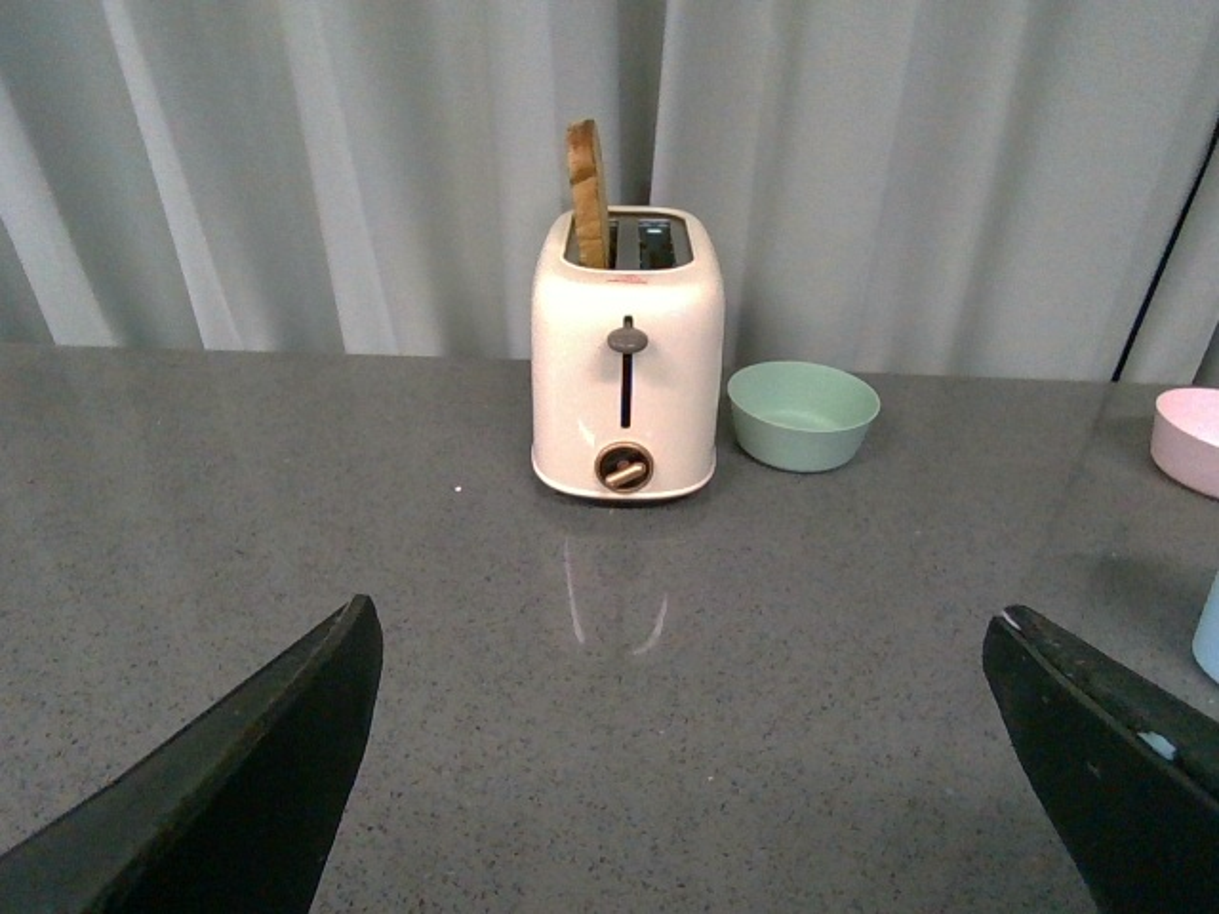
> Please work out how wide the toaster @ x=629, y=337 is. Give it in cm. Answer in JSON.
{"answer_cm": 12.2}
